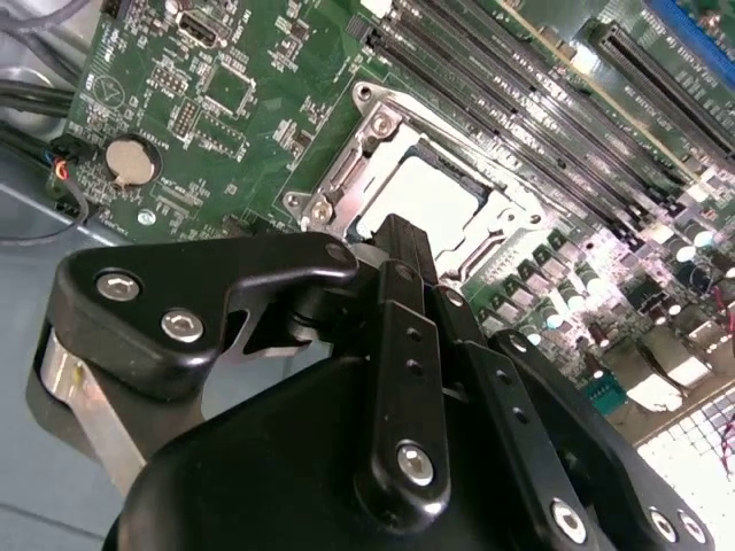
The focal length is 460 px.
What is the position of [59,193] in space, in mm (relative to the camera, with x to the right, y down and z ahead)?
(-138, -36, 203)

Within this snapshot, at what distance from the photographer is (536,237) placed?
0.692 ft

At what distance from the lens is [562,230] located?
20.9 centimetres

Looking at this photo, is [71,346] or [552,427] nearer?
[71,346]

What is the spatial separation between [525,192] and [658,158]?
0.055 meters

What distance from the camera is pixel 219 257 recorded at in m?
0.092

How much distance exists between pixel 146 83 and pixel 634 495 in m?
0.203

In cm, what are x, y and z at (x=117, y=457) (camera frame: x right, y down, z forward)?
(-3.7, 2.7, 6.7)

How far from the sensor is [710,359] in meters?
0.222

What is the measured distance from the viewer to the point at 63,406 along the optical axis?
0.078m

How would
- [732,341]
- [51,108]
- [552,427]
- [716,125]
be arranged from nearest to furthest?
[552,427] → [716,125] → [51,108] → [732,341]

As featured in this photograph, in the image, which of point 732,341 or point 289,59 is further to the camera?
point 732,341

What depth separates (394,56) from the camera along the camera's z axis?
0.169 metres

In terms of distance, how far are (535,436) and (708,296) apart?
180 millimetres

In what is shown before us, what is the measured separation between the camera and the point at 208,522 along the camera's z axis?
51 mm

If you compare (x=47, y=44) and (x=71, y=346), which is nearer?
(x=71, y=346)

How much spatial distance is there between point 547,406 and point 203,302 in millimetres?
75

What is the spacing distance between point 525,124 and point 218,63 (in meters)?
0.123

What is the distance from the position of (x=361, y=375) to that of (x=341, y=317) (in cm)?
2.8

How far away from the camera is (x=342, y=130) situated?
187 millimetres

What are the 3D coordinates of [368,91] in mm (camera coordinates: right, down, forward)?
(1, -72, 181)

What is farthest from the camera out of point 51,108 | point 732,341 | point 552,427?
point 732,341

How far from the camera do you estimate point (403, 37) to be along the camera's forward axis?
0.165 m
